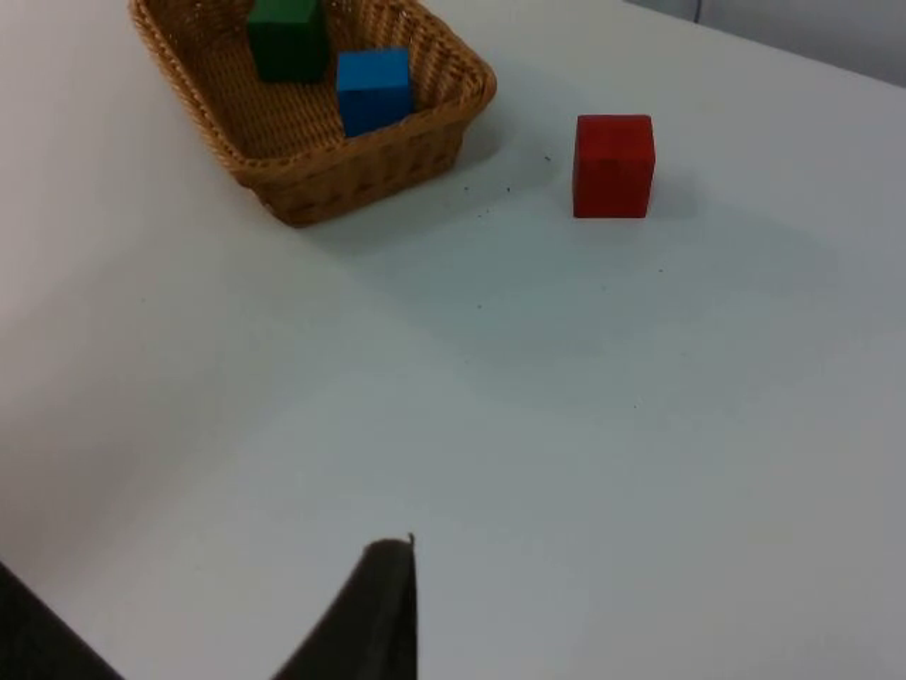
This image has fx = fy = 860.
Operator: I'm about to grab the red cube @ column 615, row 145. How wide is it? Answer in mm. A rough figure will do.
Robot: 50
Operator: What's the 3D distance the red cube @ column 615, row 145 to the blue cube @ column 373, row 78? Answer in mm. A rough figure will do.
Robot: 173
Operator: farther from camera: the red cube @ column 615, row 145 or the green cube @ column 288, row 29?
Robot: green cube
